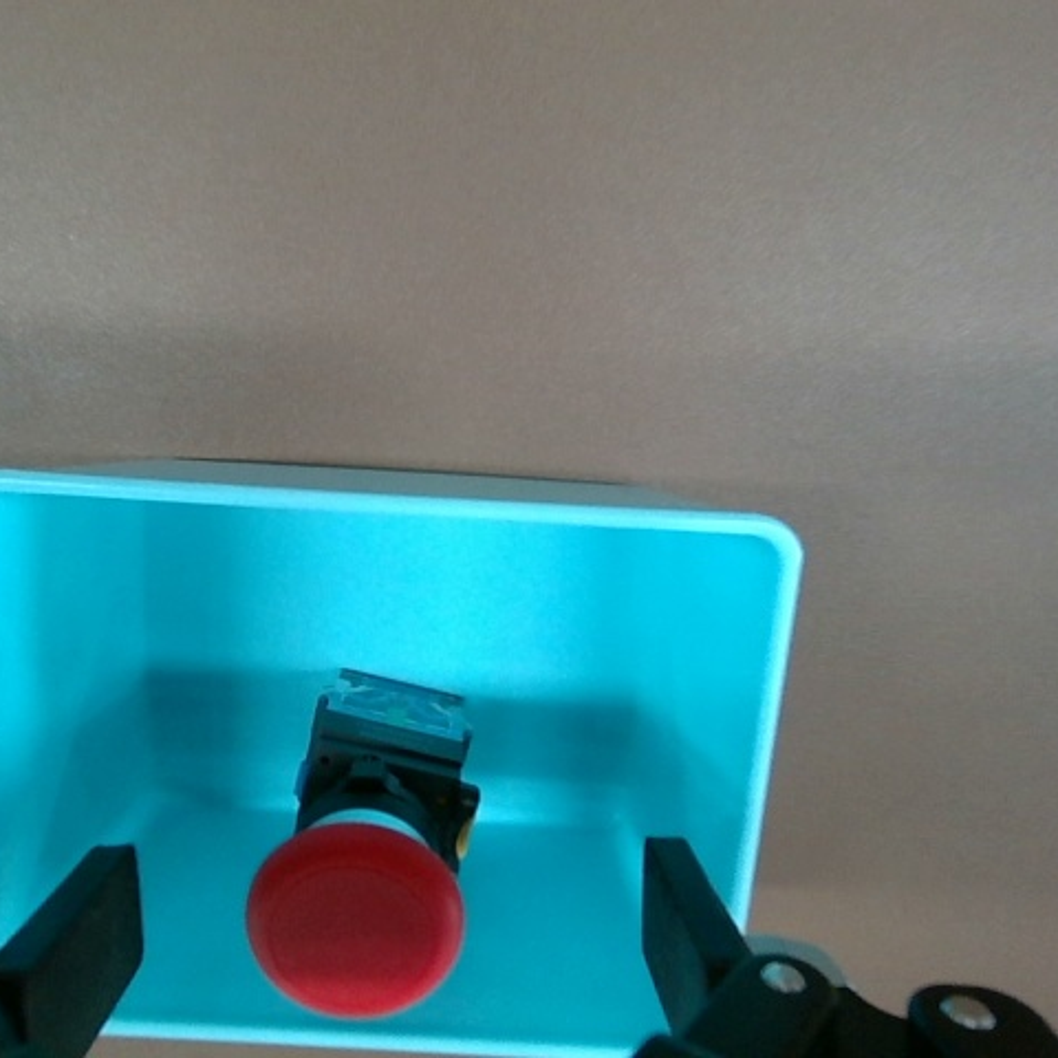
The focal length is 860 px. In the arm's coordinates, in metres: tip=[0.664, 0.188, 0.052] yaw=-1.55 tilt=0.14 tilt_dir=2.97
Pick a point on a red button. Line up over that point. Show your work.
Red button: pixel (366, 871)
Going straight down, the gripper lands at: (396, 861)
Error right in the image ≈ -0.003 m
Error up in the image ≈ 0.011 m
Image right, in the arm's axes = (cos(yaw), sin(yaw)) = (cos(-1.55), sin(-1.55)) = (0.021, -1.000)
Image up, in the arm's axes = (-sin(yaw), cos(yaw)) = (1.000, 0.021)
Move = error right × image right + error up × image up = -0.003 × (0.021, -1.000) + 0.011 × (1.000, 0.021) = (0.011, 0.003) m
Goal = tip + move = (0.664, 0.188) + (0.011, 0.003) = (0.675, 0.191) m
Length of the move = √(0.011² + 0.003²) = 0.011 m
Lined up already (within 0.02 m)? 0.011 < 0.02, so yes
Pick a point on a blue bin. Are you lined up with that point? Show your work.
Blue bin: pixel (763, 664)
Going straight down, the gripper lands at: (396, 861)
Error right in the image ≈ 0.066 m
Error up in the image ≈ 0.042 m
Image right, in the arm's axes = (cos(yaw), sin(yaw)) = (cos(-1.55), sin(-1.55)) = (0.021, -1.000)
Image up, in the arm's axes = (-sin(yaw), cos(yaw)) = (1.000, 0.021)
Move = error right × image right + error up × image up = 0.066 × (0.021, -1.000) + 0.042 × (1.000, 0.021) = (0.043, -0.065) m
Goal = tip + move = (0.664, 0.188) + (0.043, -0.065) = (0.707, 0.123) m
Length of the move = √(0.043² + (-0.065)²) = 0.078 m
Lined up (within 0.02 m)? 0.078 ≥ 0.02, so no
